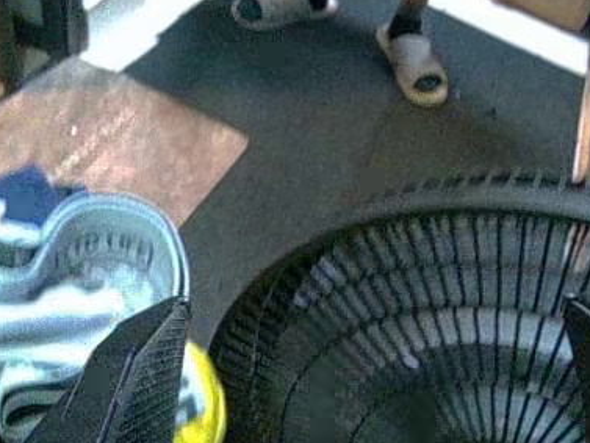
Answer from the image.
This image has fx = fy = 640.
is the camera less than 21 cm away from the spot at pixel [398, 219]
No
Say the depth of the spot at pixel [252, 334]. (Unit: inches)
Approx. 13.2 in
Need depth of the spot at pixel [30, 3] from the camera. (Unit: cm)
Approx. 98.2 cm
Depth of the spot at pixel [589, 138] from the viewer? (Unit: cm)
Approx. 118.8 cm
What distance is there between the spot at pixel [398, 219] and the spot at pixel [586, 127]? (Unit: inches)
Approx. 43.4 in
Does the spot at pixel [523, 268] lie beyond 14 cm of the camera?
Yes
